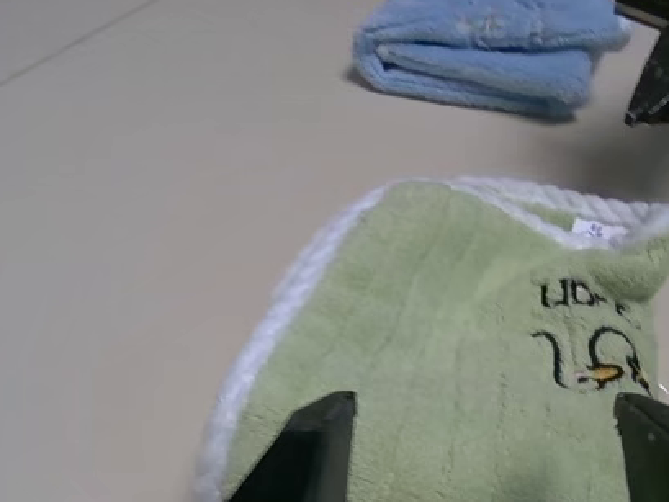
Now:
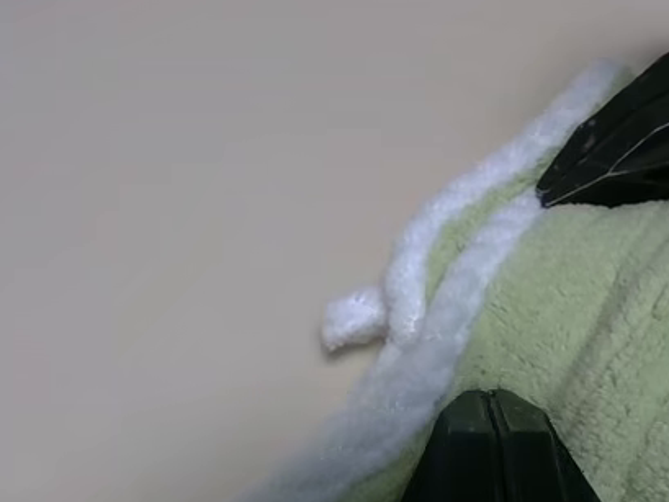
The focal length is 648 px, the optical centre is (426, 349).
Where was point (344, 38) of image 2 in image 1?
[204, 213]
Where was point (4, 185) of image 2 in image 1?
out of view
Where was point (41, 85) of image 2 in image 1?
out of view
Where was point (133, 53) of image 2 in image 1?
[34, 238]
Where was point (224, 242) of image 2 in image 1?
[149, 366]
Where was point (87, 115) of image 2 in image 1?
[8, 289]
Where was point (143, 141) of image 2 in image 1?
[63, 303]
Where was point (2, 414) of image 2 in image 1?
out of view
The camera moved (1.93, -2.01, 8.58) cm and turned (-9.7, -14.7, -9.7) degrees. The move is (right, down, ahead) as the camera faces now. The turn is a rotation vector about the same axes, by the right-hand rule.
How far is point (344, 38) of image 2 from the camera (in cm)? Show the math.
Match in image 1: (204, 213)
Lens distortion: small
Without the rotation = (204, 213) rotated by (9.7, 14.7, 9.7) degrees = (406, 80)
Disparity in x = 406 − 344 = 62 px
Pixels from centre = 406 − 426 = -20 px
Depth = (focal length × move right − pixels from centre × move ahead) ÷ disparity = (648 × 1.93 − (-20) × 8.58) ÷ 62 = (1250.64 − (-171.6)) ÷ 62 = 1422.24 ÷ 62 = 22.9 cm
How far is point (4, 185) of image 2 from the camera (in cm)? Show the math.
Match in image 1: out of view, so can't triangulate
Depth ≈ 19.8 cm
